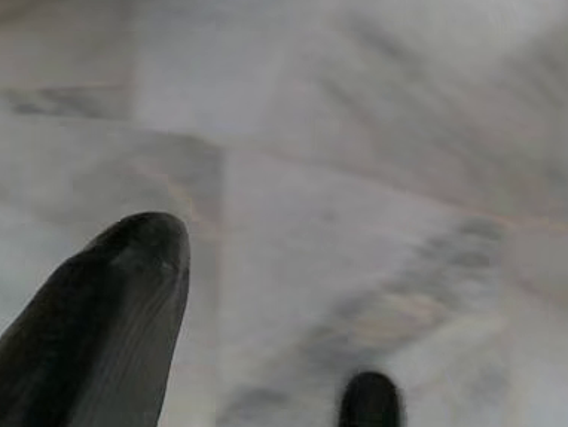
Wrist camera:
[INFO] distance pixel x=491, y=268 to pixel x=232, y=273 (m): 0.304
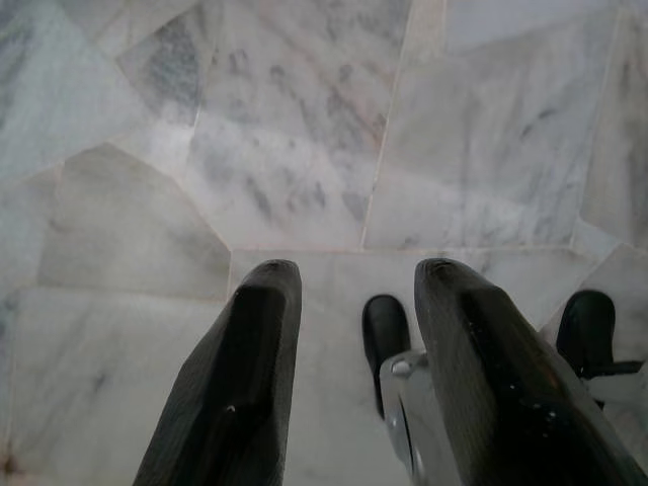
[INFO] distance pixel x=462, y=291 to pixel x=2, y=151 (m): 0.920
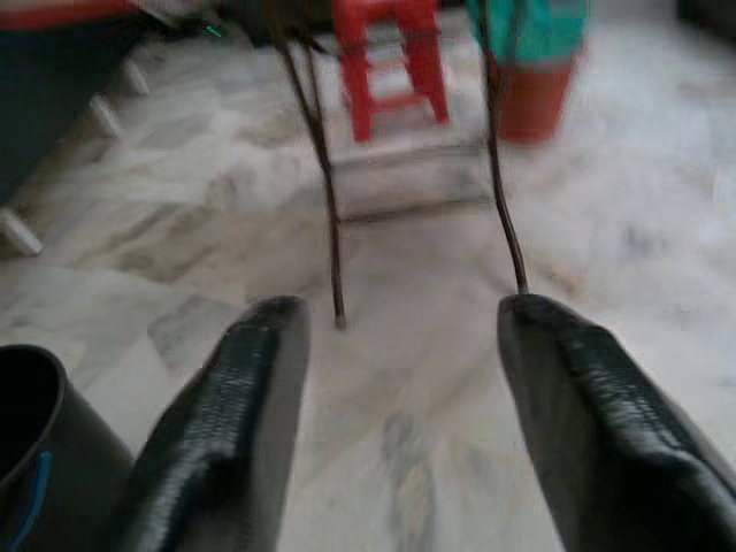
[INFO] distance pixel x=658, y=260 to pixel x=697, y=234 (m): 0.133
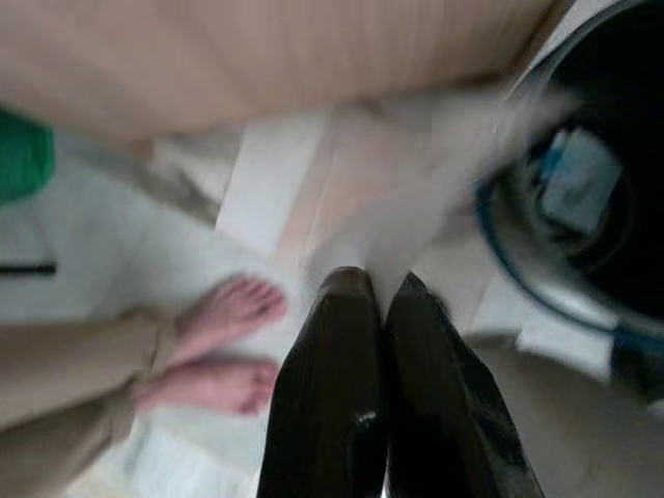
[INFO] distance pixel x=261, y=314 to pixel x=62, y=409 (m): 0.270
